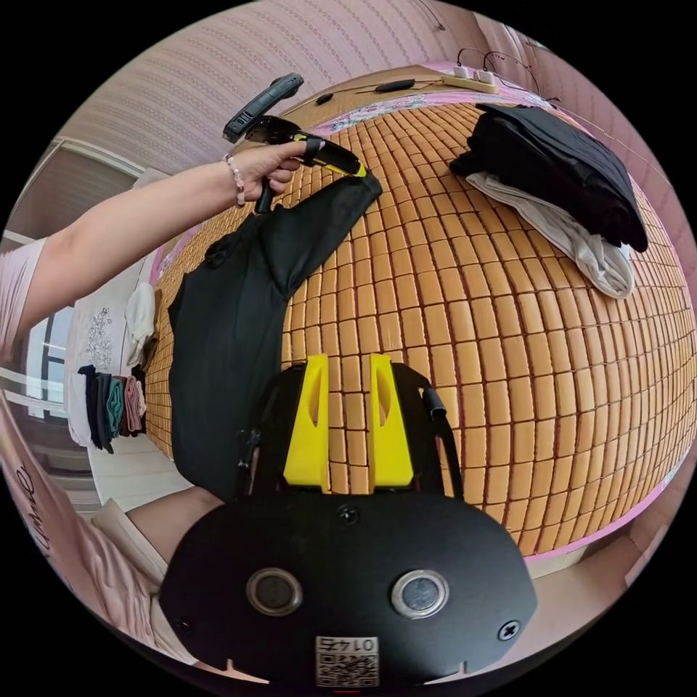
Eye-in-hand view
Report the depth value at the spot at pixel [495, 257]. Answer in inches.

~7.1in

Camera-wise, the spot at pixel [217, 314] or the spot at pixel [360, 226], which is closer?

the spot at pixel [360, 226]

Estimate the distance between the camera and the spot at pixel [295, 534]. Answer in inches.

~1.5in

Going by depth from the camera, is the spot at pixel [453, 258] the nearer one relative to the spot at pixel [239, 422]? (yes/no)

yes

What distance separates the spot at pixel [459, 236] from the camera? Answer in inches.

~8.0in

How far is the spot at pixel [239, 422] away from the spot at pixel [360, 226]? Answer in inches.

~14.5in

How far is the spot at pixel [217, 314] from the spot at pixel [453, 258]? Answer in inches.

~18.1in

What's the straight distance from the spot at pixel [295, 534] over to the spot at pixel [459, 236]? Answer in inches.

~11.6in

